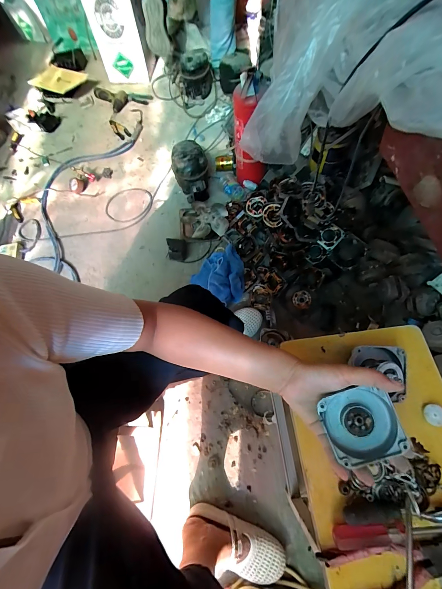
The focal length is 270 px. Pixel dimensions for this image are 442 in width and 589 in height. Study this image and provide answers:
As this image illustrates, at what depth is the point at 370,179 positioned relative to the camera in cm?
104.0

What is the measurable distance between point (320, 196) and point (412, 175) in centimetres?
56.0

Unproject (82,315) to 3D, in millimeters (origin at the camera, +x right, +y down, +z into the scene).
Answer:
(-134, 20, 258)

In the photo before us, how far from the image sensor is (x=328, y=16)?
0.451 meters

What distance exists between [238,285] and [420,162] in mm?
607

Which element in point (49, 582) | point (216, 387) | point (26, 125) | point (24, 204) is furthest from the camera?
point (26, 125)

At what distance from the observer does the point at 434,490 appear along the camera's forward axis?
358 mm

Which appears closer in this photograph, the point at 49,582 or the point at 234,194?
the point at 49,582

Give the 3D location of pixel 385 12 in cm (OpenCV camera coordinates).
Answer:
(23.8, -40.8, 38.8)

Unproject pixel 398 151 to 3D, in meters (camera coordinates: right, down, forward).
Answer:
(0.288, -0.232, 0.435)

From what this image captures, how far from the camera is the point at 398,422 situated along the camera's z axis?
31.2cm

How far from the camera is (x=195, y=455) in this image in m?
0.775

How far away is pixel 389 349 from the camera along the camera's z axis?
398mm

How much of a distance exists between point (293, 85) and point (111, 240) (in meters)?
0.863

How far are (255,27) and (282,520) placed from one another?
2.393m

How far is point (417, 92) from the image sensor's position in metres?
0.325

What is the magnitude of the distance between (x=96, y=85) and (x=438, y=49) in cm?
158.9

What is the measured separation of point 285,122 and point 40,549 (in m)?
0.741

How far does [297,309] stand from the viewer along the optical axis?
3.089ft

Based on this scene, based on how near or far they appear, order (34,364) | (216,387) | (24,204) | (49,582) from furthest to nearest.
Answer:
(24,204)
(216,387)
(49,582)
(34,364)

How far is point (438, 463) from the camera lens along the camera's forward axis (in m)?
0.371

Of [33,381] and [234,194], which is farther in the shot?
[234,194]

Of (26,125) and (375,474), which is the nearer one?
(375,474)
